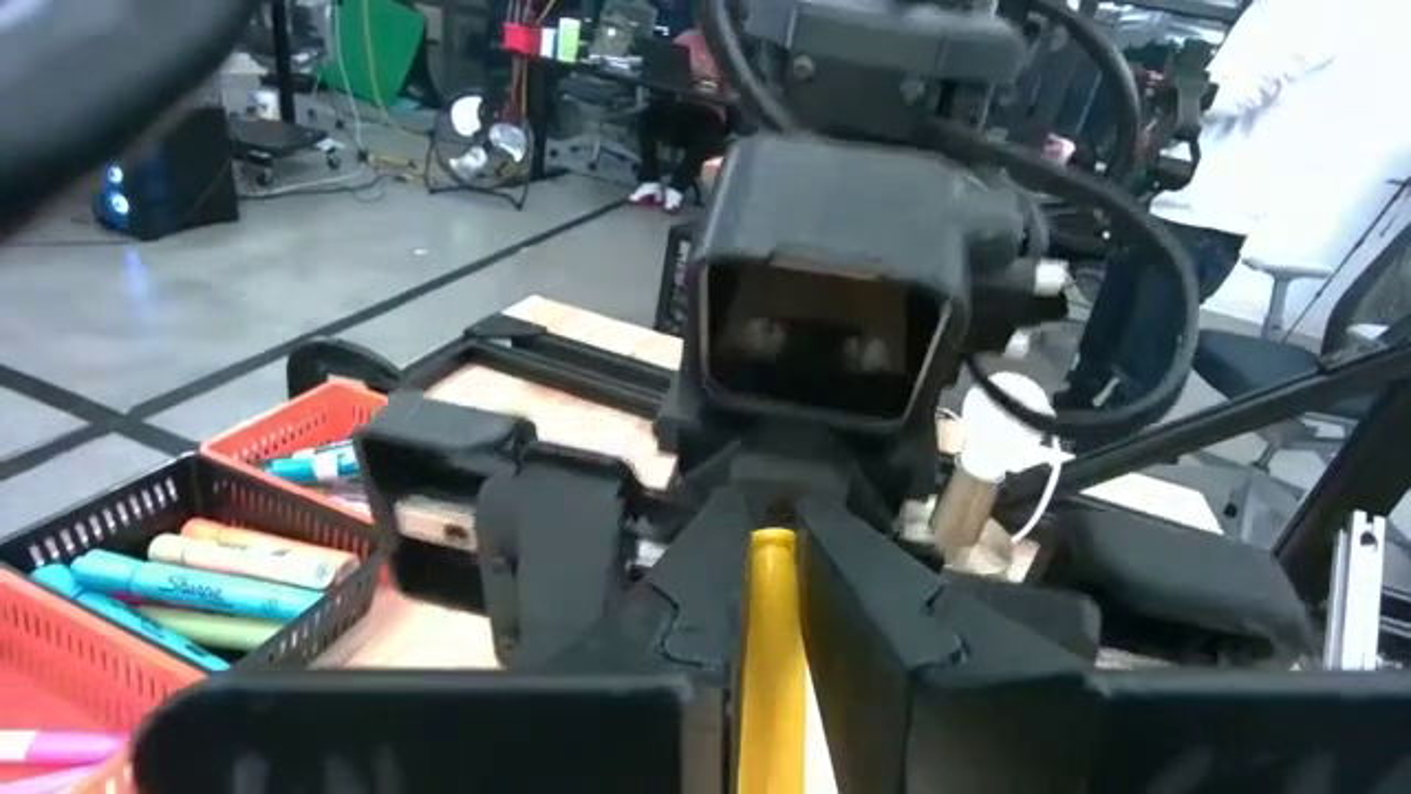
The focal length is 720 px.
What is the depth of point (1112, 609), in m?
0.135
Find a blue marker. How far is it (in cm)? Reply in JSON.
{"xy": [223, 594], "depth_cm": 35.5}
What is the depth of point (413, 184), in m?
4.167
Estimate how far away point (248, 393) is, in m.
2.097
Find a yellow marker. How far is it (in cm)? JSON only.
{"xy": [777, 669], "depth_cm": 10.2}
